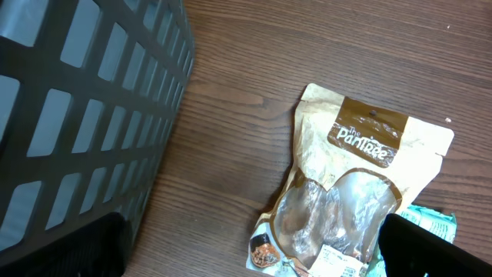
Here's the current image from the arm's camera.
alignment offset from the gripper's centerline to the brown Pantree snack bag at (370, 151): Right by 13.0 cm; down by 5.4 cm.
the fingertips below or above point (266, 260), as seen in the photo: Above.
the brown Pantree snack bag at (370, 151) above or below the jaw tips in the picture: Above.
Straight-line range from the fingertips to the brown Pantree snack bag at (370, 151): 21.3 cm.
